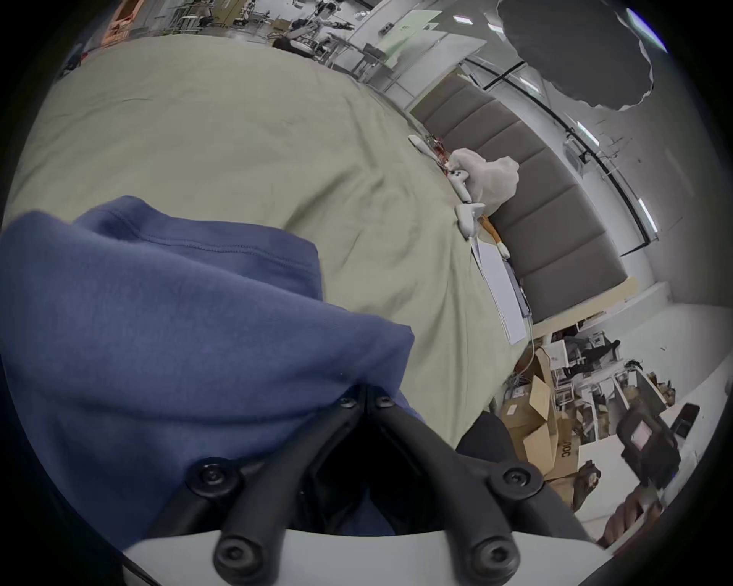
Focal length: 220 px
Which is closer: the spot at pixel [385, 140], the spot at pixel [460, 373]?
Answer:
The spot at pixel [460, 373]
Can you tell if the spot at pixel [402, 224] is closer to the camera than the spot at pixel [309, 244]? Write 1 for yes and 0 for no.
Answer:
0
For this image, is the spot at pixel [317, 321] less than 5 cm away from the camera? Write 1 for yes and 0 for no.
Answer:
0
What is the depth value of the spot at pixel [196, 199]?
Answer:
9.1 cm
Estimate how far from the lens the spot at pixel [551, 303] is.
Answer:
49.3 cm
Give me the direct distance from the spot at pixel [402, 224] to the spot at pixel [317, 321].
Answer:
16.7 cm
Can you measure the spot at pixel [385, 140] to the spot at pixel [309, 244]?
Answer:
33.5 cm
